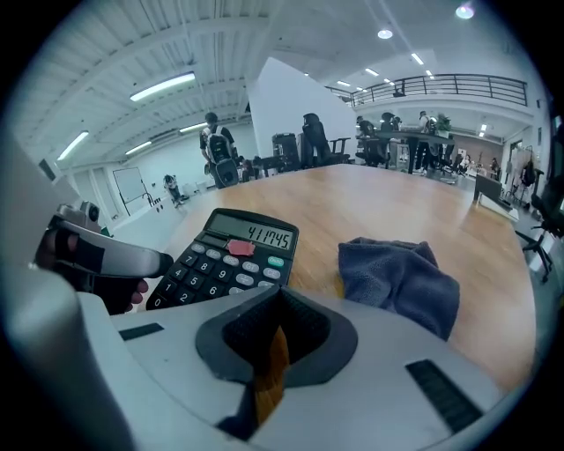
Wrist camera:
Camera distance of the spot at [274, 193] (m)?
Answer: About 0.443 m
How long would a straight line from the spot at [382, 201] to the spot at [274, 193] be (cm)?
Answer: About 32.2 cm
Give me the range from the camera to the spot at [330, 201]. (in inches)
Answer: About 12.5 in
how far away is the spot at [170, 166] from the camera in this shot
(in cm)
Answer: About 384.3 cm
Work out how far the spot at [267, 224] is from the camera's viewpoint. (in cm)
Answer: About 15.3 cm
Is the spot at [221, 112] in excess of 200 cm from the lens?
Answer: Yes
